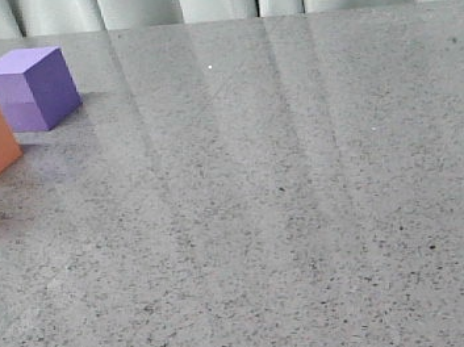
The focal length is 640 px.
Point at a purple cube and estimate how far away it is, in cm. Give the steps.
Position in the image: (29, 80)
Endpoints: (9, 51), (56, 124)
Span in pixels = sqrt((56 - 9)^2 + (124 - 51)^2) = 87 px
Physical span ≈ 9.0 cm
Depth = focal length * physical span / span in pixels = 640 * 9.0 / 87 = 66.2 cm
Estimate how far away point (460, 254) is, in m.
0.350
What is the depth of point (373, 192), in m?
0.417
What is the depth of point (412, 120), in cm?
48.3
